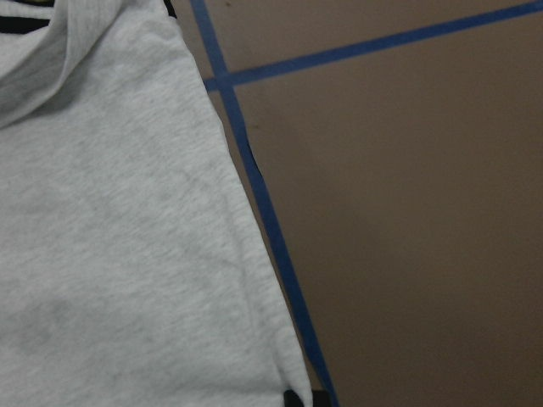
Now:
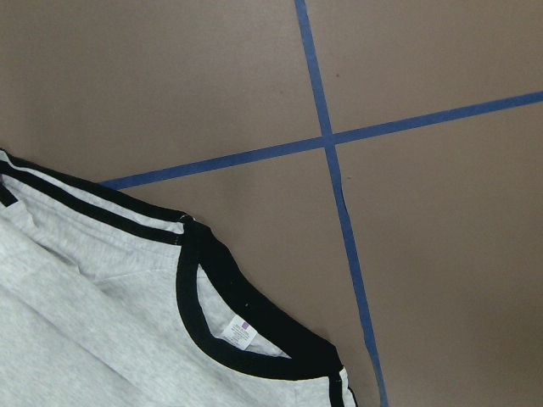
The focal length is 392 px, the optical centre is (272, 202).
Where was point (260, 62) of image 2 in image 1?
out of view
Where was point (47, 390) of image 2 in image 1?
out of view
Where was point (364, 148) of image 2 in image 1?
[271, 89]
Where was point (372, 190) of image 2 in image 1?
[287, 140]
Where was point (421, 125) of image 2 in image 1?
[338, 59]
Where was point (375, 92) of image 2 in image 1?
[277, 23]
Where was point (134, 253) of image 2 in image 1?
out of view
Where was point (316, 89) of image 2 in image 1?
[200, 20]
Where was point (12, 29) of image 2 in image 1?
out of view
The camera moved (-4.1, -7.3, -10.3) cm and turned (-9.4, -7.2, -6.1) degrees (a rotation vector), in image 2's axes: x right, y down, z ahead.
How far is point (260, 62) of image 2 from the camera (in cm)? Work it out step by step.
Match in image 1: out of view, so can't triangulate
Depth by eye ≈ 35.9 cm
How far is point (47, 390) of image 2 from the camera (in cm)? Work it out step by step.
Match in image 1: out of view, so can't triangulate
Depth by eye ≈ 34.1 cm
